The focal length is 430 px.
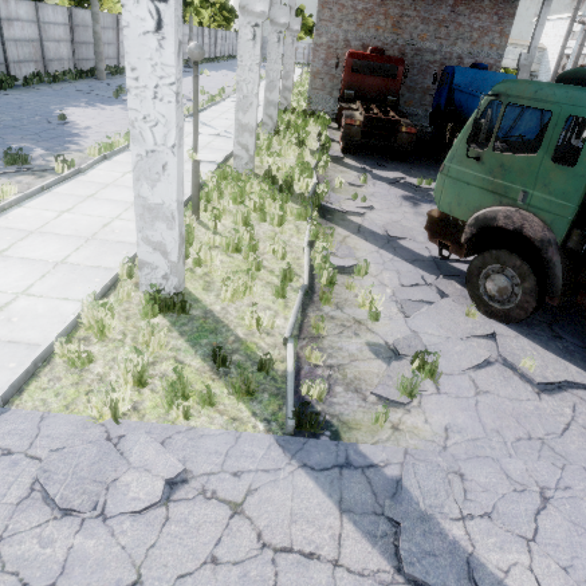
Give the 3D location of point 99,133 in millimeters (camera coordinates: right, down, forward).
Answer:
(-6602, -5595, 15002)

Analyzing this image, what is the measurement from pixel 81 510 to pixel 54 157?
9.82 metres

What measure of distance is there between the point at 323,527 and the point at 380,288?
4441mm

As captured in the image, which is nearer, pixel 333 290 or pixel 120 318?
pixel 120 318

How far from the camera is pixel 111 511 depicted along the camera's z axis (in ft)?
13.0

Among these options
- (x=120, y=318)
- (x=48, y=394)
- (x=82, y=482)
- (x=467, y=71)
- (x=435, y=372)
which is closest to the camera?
(x=82, y=482)

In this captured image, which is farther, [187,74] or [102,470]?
[187,74]

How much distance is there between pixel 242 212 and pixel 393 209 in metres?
4.45

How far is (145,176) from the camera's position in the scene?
590 centimetres

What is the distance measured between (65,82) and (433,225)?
2460 cm

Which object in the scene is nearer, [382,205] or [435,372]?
[435,372]

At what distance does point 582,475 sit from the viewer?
458cm

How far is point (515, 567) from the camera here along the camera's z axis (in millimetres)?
3721

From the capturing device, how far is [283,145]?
14843 millimetres

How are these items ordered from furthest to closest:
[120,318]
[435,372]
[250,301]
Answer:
[250,301] > [120,318] > [435,372]

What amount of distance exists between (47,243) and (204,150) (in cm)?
789

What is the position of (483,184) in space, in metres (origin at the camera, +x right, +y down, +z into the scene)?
(3.04, -1.75, 6.46)

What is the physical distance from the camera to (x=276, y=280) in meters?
7.52

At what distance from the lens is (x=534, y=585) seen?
359 cm

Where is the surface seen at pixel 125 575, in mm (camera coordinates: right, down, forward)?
(-1233, 2096, 3551)

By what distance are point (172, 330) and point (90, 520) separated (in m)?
2.61

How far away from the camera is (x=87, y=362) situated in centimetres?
538

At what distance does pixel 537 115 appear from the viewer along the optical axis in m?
13.6
